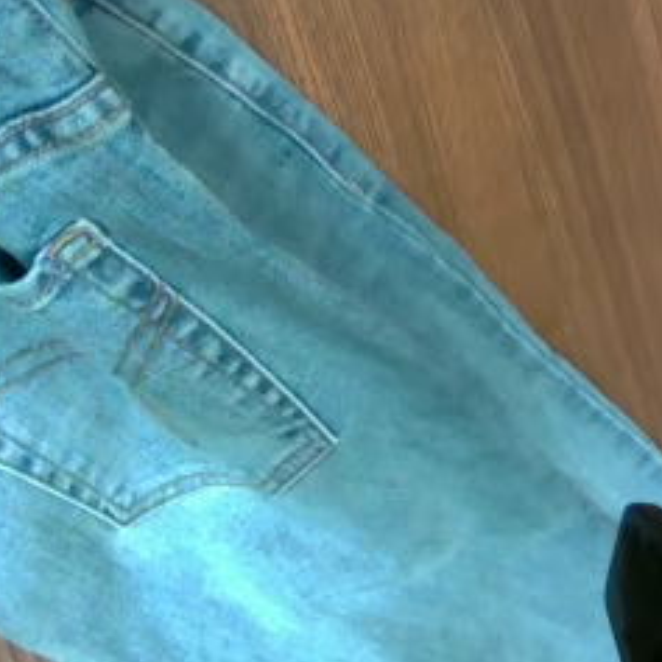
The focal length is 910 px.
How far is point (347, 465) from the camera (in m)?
0.36
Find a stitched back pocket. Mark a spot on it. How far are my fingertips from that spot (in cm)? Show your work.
Where the fingertips would meet: pixel (222, 549), depth ≈ 9.5 cm
Stitched back pocket: pixel (57, 367), depth ≈ 30.7 cm
Forward = object depth − fingertip depth = 30.7 − 9.5 = 21.2 cm
Right of the fingertips ≈ -5.8 cm
Down from the fingertips ≈ 1.3 cm
Distance = √(forward² + right² + down²) = √(21.2² + (-5.8)² + 1.3²) = 22.0 cm
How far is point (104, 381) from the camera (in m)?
0.31
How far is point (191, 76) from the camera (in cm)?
32.6
